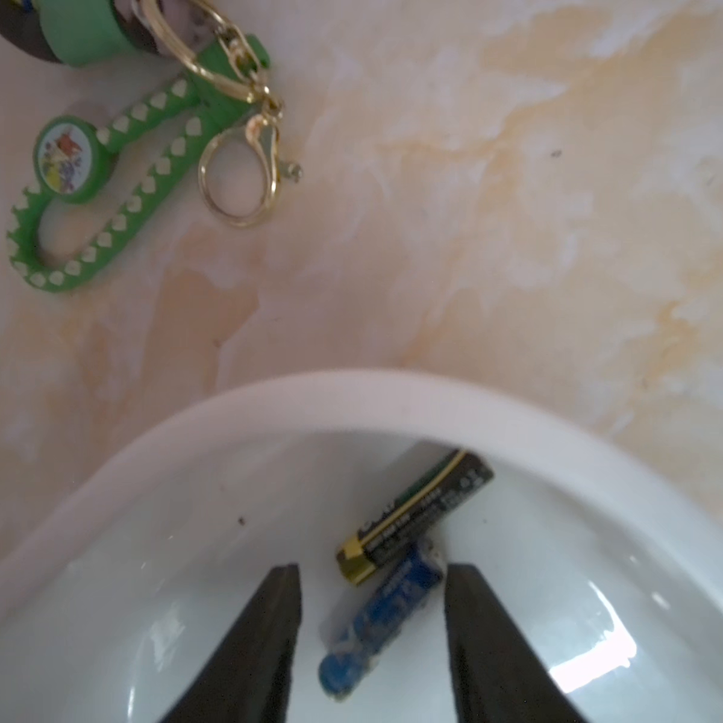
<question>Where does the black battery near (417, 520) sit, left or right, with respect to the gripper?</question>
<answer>right</answer>
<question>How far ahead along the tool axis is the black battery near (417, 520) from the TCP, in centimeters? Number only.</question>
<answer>1.0</answer>
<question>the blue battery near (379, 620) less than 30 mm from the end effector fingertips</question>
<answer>Yes</answer>
